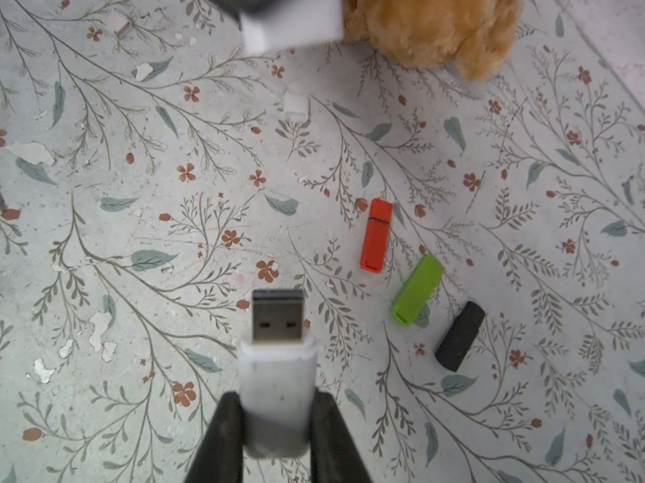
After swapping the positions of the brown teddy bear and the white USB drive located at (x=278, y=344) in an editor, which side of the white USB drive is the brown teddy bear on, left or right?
left
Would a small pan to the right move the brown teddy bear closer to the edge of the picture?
no
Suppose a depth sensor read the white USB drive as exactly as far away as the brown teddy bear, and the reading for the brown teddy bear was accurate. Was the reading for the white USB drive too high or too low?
too high
